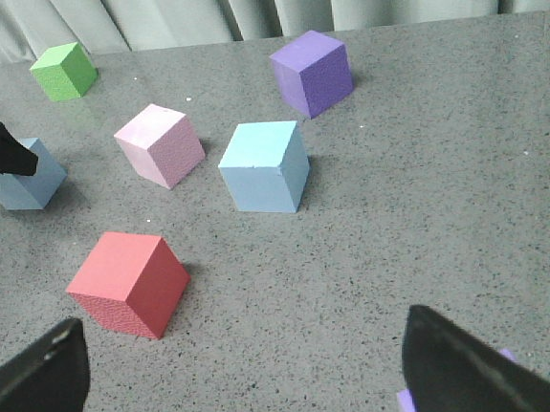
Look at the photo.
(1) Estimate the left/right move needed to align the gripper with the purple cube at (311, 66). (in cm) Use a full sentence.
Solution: The lateral move that lines the hand up with the purple cube at (311, 66) is 6.6 cm right.
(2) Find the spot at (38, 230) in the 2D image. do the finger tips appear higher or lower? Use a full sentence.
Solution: The finger tips are lower in the 2D image.
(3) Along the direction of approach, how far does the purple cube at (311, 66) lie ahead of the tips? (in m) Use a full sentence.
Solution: Along the tool axis, the purple cube at (311, 66) sits beyond the tool tip by 0.409 m.
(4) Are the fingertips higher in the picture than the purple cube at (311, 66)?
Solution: No.
